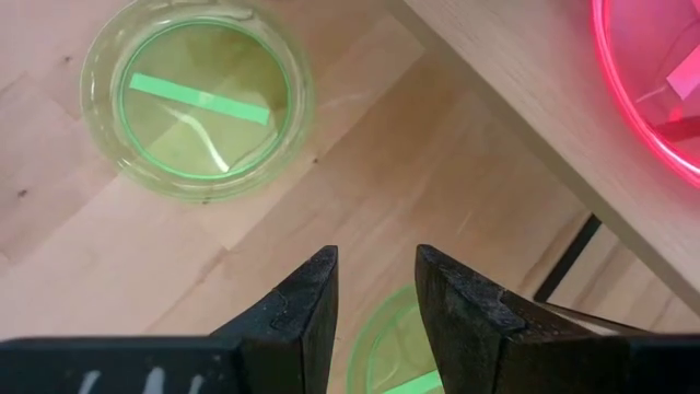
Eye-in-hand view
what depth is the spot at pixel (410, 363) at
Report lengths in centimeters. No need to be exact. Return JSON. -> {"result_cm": 27}
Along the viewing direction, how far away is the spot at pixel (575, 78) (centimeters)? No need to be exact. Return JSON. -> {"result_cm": 15}
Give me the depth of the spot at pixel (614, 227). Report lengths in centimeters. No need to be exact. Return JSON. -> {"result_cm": 15}
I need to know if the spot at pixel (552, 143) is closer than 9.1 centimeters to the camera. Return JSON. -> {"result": false}
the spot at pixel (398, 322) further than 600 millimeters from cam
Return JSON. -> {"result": false}
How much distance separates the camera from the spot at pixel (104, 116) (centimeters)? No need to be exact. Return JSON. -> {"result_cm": 25}
